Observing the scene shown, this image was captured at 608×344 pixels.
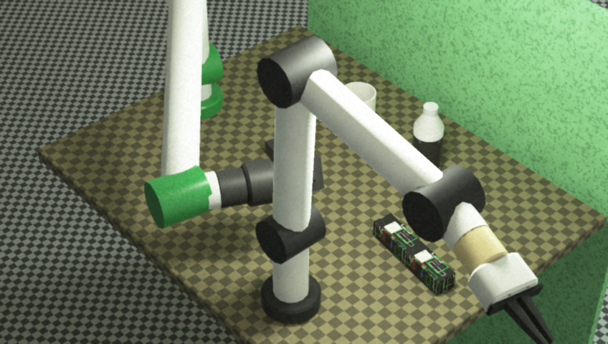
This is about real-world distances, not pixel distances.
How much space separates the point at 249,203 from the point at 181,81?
274mm

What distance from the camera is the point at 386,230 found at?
84.83 inches

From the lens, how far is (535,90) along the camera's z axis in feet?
7.54

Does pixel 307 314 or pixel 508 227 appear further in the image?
pixel 508 227

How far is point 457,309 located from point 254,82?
0.82m

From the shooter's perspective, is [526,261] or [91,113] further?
[91,113]

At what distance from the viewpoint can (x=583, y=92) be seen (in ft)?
7.21

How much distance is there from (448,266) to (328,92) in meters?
0.56

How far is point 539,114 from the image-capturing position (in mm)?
2320

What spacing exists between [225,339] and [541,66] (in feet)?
3.94

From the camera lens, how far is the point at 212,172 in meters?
2.01

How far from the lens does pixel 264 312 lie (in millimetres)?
2036

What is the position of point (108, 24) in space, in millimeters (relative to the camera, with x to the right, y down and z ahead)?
(-729, -552, 4154)

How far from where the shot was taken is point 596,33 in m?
2.11

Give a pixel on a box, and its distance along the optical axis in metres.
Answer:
(414, 254), 2.104 metres

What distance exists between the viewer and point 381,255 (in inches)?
84.90

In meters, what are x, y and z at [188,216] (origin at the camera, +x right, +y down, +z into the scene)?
(-0.206, 0.079, 1.983)

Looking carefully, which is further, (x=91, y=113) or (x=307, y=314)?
(x=91, y=113)
